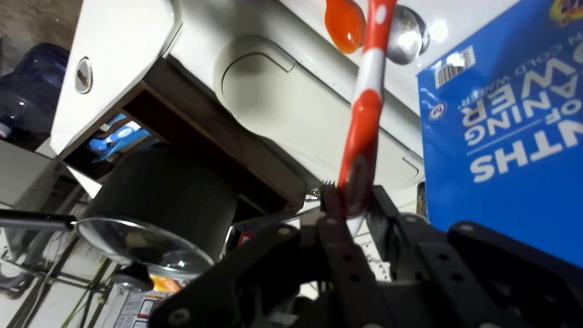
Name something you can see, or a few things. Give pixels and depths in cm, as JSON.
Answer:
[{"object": "red-and-white spoon", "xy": [364, 118], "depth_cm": 14.3}]

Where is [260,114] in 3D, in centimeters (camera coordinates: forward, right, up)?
(43.9, -4.5, 6.8)

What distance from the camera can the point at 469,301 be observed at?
0.08 m

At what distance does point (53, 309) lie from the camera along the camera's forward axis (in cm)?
165.0

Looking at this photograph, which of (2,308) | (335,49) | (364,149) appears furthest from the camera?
(2,308)

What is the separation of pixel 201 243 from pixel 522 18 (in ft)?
1.32

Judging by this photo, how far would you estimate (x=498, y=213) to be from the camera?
212 millimetres

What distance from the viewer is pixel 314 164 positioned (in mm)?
524

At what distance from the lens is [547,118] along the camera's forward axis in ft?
0.70

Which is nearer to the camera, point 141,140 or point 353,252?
point 353,252

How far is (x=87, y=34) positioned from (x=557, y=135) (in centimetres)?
57.5

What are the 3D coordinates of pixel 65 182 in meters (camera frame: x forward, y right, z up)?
(1.762, -1.207, -0.087)

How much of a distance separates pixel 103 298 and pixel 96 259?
21.2cm

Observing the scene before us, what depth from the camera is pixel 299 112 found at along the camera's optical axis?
430mm

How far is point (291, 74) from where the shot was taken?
1.272ft

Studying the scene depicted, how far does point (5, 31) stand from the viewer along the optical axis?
1654mm

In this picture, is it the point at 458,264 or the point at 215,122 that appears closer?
the point at 458,264

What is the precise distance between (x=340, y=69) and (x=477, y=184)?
0.20 metres
